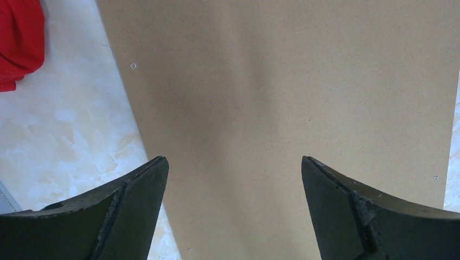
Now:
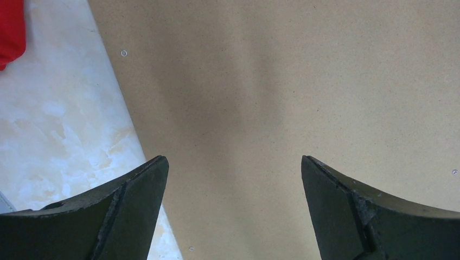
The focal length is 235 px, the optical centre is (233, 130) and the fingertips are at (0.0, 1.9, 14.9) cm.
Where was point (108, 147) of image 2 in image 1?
[114, 152]
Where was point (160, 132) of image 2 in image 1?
[164, 139]
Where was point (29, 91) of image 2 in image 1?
[43, 99]
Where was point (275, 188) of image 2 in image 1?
[271, 192]
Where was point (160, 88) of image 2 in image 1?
[165, 97]
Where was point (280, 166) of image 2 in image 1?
[275, 171]
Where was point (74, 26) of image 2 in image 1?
[88, 41]
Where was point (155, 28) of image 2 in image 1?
[162, 44]
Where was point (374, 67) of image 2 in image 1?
[361, 82]
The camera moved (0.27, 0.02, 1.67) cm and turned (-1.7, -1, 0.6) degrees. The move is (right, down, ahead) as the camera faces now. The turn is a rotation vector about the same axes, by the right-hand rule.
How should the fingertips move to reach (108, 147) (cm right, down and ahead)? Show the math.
In image 1: (114, 152)
Lens distortion: small
With the camera's turn undone = (114, 152) rotated by (1.7, 1, -0.6) degrees = (120, 146)
Shift in x = 120 − 108 = 12 px
Pixels from centre = 120 − 233 = -113 px
Depth = (focal length × move right − pixels from centre × move ahead) ÷ shift = (235 × 0.27 − (-113) × 1.67) ÷ 12 = (63.45 − (-188.71)) ÷ 12 = 252.16 ÷ 12 = 21.0 cm
Right of the camera ≈ -11.3 cm
Down from the camera ≈ 1.6 cm
From the fingertips = (right, down, depth) − fingertips = (-11.3, 1.6, 21.0) − (0.0, 1.9, 14.9) = (-11.3, -0.3, 6.1) cm
Would closing now pinch that exact spot? no
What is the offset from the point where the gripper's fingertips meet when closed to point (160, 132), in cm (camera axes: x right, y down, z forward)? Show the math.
In image 1: (164, 139)
Lens distortion: small
With the camera's turn undone = (164, 139) rotated by (1.7, 1, -0.6) degrees = (169, 133)
Shift in x = 169 − 160 = 9 px, too small to triangulate
Estimated depth ≈ 20.5 cm
Right of the camera = (x − centre x) × depth ÷ focal length = (160 − 233) × 20.5 ÷ 235 = -6.4 cm
Down from the camera = (y − centre y) × depth ÷ focal length = (132 − 130) × 20.5 ÷ 235 = 0.2 cm
From the fingertips = (right, down, depth) − fingertips = (-6.4, 0.2, 20.5) − (0.0, 1.9, 14.9) = (-6.4, -1.7, 5.6) cm
Would closing now pinch that exact spot? no
